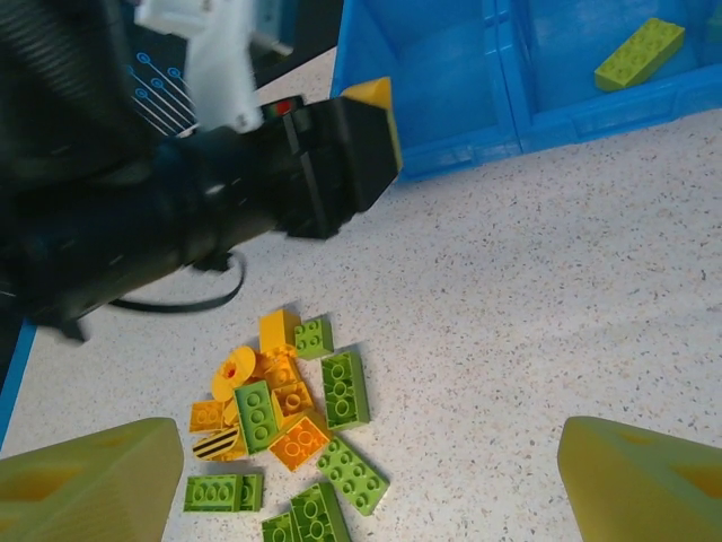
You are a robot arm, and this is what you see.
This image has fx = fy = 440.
In photo terms, if a rope tied to the pale-green studded plastic brick located at (658, 40) is pulled rightwards, does the pale-green studded plastic brick located at (658, 40) move toward the centre or away from the centre? -> away from the centre
Of the green brick located at (359, 482) and the pale-green studded plastic brick located at (658, 40), how many sit further right in the photo than the pale-green studded plastic brick located at (658, 40): none or one? -> none
